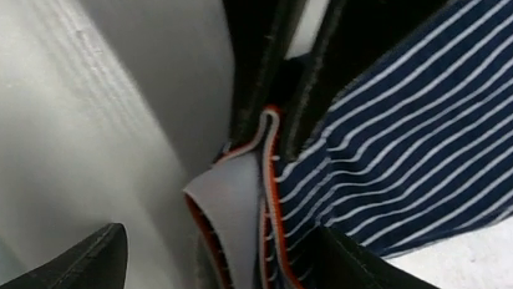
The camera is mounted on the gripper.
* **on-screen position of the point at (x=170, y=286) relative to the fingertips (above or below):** below
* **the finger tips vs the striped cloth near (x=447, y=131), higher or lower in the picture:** lower
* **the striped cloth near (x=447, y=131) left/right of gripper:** right
